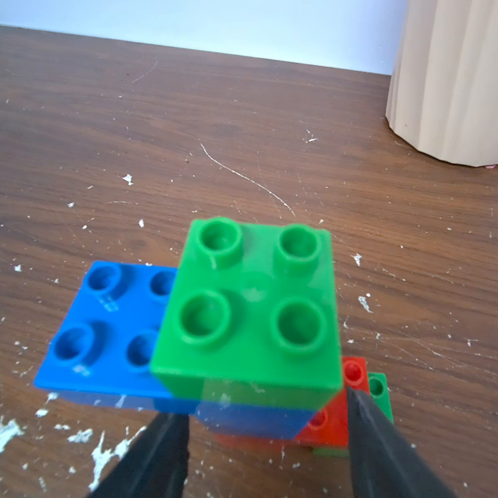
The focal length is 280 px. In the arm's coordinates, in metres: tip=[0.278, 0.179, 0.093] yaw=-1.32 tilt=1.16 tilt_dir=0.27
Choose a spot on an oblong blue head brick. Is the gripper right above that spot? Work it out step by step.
Oblong blue head brick: pixel (107, 328)
Where the gripper would land: (266, 444)
Offset right in the picture ~ -0.037 m
Offset up in the picture ~ 0.007 m
Picture right, in the arm's axes = (cos(yaw), sin(yaw)) = (cos(-1.32), sin(-1.32)) = (0.248, -0.969)
Picture up, in the arm's axes = (-sin(yaw), cos(yaw)) = (0.969, 0.248)
Move = offset right * picture right + offset up * picture up = -0.037 * (0.248, -0.969) + 0.007 * (0.969, 0.248) = (-0.002, 0.038) m
Target = tip + move = (0.278, 0.179) + (-0.002, 0.038) = (0.276, 0.217) m
Distance to move = sqrt((-0.002)**2 + 0.038**2) = 0.038 m
Lined up (within 0.02 m)? 0.038 >= 0.02, so no
